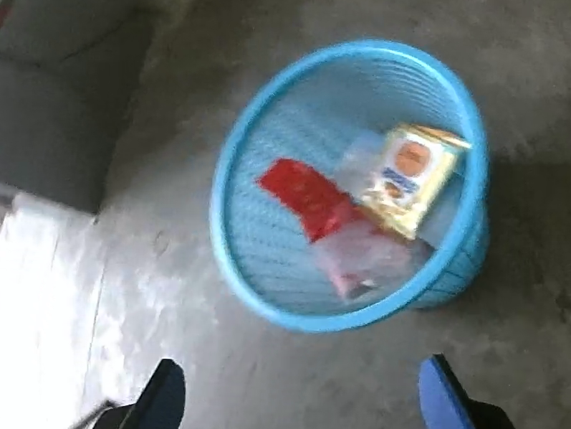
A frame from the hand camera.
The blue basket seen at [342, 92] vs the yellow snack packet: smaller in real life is the yellow snack packet.
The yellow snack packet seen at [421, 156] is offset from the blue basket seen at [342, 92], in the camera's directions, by 69 mm to the right, 74 mm down and 35 mm back.
